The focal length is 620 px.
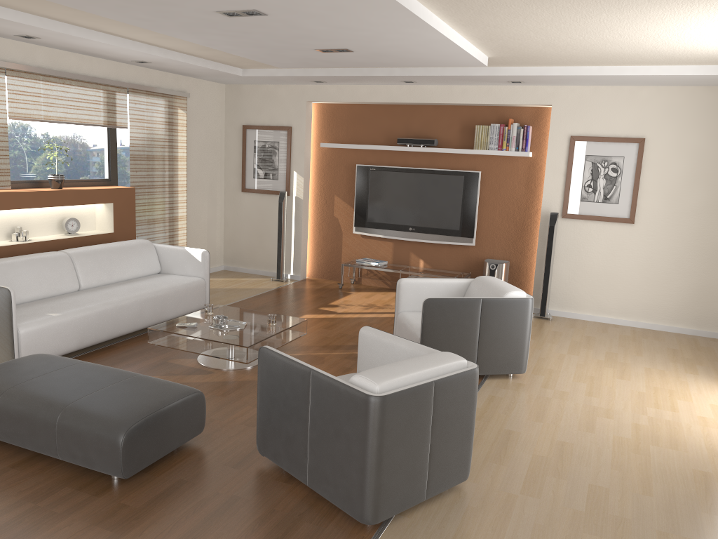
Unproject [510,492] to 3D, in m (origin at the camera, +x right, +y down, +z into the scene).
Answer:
(0.78, 1.15, 3.21)

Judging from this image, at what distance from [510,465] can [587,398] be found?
1356mm

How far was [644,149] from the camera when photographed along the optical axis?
6.43 m

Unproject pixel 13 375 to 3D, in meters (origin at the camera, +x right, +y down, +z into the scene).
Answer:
(-1.96, 0.60, 3.53)

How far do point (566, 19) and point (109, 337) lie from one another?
4.19 m

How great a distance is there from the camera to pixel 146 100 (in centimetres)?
698

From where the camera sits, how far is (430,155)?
7591 mm

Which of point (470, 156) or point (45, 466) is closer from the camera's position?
point (45, 466)

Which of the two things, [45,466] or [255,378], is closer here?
[45,466]

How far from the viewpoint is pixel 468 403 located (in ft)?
10.1

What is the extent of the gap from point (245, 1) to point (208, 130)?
15.4 feet

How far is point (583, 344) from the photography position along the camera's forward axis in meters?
5.96

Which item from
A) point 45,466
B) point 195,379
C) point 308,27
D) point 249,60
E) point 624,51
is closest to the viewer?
point 45,466

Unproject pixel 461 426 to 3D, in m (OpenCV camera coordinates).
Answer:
(0.51, 0.78, 3.08)

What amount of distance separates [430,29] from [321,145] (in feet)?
12.9

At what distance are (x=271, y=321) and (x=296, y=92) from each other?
3.95 m

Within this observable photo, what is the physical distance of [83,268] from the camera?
18.3ft

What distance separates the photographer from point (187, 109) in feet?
25.1

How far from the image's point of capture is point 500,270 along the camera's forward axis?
7.14m

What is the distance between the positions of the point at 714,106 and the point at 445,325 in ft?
12.5

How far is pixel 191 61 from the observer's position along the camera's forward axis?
21.0 ft

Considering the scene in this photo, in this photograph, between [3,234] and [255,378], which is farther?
[3,234]

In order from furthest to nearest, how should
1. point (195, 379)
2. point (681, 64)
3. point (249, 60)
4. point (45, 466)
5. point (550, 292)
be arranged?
1. point (550, 292)
2. point (249, 60)
3. point (681, 64)
4. point (195, 379)
5. point (45, 466)
